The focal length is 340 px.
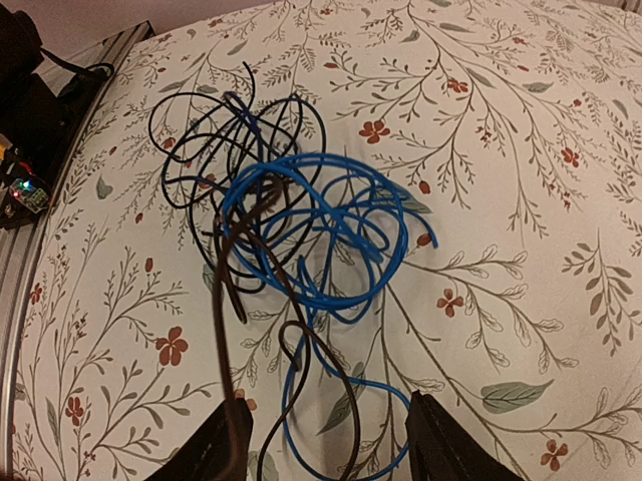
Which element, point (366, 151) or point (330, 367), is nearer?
point (330, 367)

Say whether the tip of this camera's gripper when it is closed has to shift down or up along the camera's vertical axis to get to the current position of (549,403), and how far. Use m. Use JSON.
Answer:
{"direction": "down", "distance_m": 0.019}

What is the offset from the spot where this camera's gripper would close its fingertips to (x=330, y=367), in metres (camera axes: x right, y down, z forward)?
(0.002, 0.002, 0.045)

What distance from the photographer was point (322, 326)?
0.147 metres

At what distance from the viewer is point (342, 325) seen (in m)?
0.146

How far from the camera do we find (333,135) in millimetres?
198

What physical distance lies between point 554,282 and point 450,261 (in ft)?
0.180

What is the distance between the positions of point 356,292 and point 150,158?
0.559ft

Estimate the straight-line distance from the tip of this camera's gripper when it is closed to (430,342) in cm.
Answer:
6.3

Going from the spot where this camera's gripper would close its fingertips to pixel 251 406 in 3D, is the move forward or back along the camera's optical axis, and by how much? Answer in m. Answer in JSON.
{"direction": "forward", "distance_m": 0.041}

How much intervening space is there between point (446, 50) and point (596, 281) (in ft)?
0.652

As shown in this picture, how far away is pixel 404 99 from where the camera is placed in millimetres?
207

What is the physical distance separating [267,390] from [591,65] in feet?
1.144

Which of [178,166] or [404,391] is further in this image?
[178,166]

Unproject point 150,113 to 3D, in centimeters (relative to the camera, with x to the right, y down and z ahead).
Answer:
(-14.0, -10.2, 24.3)

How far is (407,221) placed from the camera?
0.541 ft

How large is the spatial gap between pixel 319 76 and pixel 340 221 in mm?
134

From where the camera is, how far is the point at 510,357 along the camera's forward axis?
0.418 feet

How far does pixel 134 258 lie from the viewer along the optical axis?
0.179 meters

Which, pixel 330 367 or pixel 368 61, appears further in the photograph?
pixel 368 61

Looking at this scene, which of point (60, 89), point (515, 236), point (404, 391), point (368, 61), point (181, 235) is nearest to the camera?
point (404, 391)

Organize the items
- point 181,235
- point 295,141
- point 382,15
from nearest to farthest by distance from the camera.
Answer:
point 181,235 → point 295,141 → point 382,15

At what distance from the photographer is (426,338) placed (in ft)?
0.452

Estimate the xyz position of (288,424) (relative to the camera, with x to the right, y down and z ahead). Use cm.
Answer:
(-1.4, 7.8, 12.9)

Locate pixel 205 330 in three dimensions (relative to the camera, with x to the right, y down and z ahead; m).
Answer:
(-0.056, 0.044, 0.153)

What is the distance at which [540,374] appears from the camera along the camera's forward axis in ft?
0.397

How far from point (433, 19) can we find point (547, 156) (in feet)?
0.573
